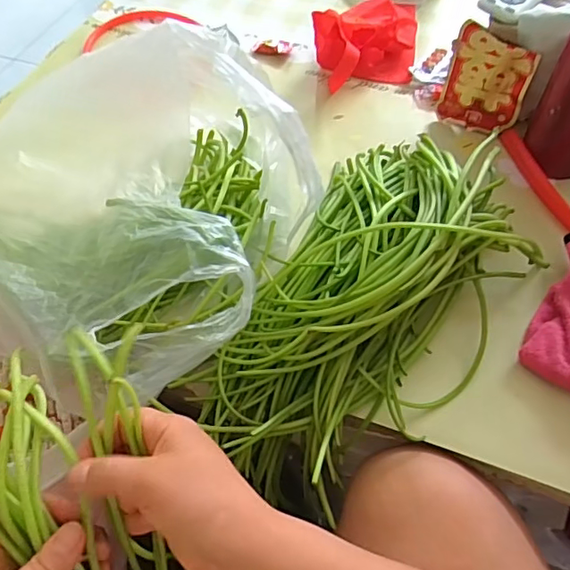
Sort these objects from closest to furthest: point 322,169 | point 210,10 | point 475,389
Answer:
point 475,389 → point 322,169 → point 210,10

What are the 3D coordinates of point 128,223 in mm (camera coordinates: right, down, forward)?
(-126, -49, 433)

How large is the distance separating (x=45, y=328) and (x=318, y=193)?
232mm

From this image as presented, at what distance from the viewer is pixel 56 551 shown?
303 millimetres

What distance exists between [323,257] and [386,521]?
208mm

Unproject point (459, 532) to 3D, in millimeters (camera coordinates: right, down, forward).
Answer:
(119, 169, 369)

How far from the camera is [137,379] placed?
16.30 inches

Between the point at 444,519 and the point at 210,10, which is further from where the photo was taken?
the point at 210,10

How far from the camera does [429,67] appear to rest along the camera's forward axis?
665 mm

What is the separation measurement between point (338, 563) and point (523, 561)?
0.164m

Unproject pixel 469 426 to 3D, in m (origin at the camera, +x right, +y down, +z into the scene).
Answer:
(0.142, 0.109, 0.415)

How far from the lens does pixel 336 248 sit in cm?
45.6

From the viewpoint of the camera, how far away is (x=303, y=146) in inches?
15.62

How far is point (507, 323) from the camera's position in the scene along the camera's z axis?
47.4cm

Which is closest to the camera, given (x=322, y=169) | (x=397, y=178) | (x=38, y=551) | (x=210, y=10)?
(x=38, y=551)

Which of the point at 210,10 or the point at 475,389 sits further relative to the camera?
the point at 210,10

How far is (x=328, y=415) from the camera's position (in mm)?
404

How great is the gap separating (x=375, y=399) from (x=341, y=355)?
1.87 inches

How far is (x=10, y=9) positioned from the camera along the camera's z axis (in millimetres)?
2289

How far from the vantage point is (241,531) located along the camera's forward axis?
29.1 centimetres

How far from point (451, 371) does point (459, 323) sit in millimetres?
45

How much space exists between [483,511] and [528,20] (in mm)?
459
